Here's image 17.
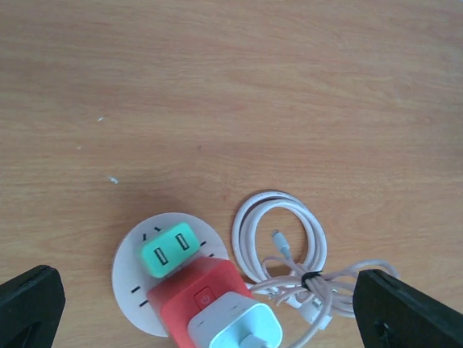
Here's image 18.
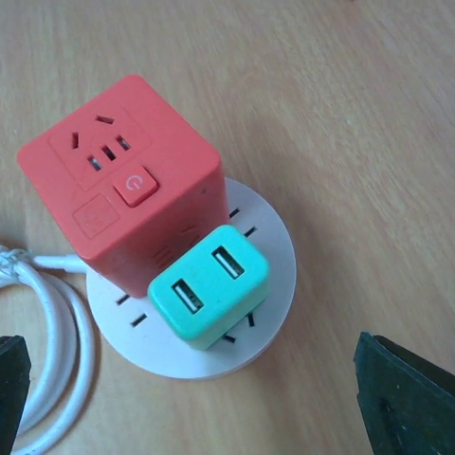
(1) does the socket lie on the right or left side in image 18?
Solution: left
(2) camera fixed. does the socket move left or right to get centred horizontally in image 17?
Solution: right
